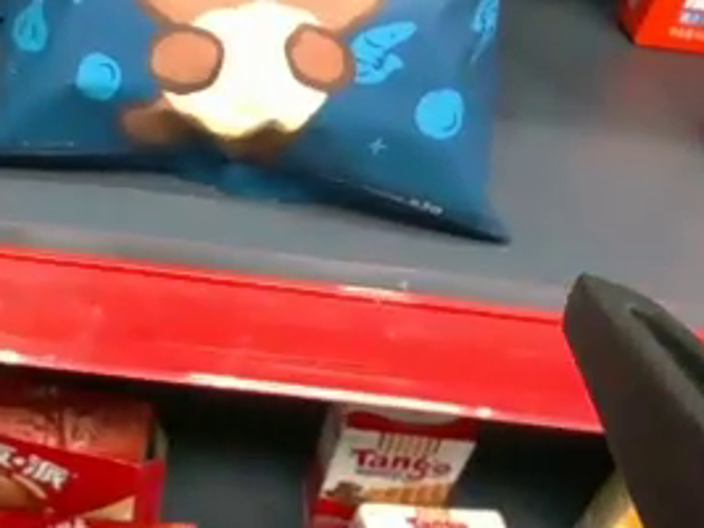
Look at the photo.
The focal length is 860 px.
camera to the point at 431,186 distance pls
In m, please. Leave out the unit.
0.31

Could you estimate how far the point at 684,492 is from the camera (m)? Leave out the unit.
0.10

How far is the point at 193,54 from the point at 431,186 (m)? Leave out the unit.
0.09

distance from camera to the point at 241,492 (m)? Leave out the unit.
0.71

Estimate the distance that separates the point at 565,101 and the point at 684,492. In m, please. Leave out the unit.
0.35

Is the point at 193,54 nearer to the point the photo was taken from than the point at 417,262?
yep

